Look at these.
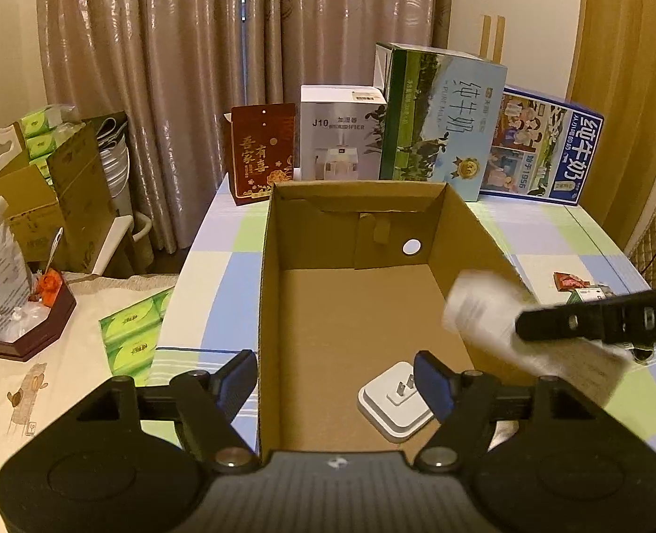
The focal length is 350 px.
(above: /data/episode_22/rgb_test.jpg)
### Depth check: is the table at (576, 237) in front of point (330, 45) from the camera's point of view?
Yes.

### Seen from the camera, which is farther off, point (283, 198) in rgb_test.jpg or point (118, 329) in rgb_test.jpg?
Point (118, 329) in rgb_test.jpg, by depth.

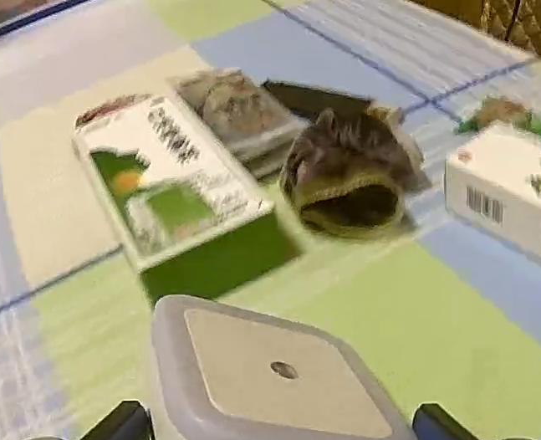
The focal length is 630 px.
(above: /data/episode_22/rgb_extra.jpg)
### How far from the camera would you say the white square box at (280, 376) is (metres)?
The white square box at (280, 376) sits about 0.143 metres away.

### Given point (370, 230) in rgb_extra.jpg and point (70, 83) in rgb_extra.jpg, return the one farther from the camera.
The more distant is point (70, 83) in rgb_extra.jpg.

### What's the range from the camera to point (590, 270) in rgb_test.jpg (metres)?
Depth: 0.484 metres.

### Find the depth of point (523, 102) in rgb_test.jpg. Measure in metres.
It's about 0.528 metres away.

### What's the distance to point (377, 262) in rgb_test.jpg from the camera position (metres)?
The depth is 0.465 metres.

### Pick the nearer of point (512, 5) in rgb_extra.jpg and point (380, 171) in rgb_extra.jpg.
Point (380, 171) in rgb_extra.jpg sits closer.

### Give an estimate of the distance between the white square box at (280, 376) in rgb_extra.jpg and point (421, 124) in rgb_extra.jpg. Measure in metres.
Roughly 0.202 metres in a straight line.

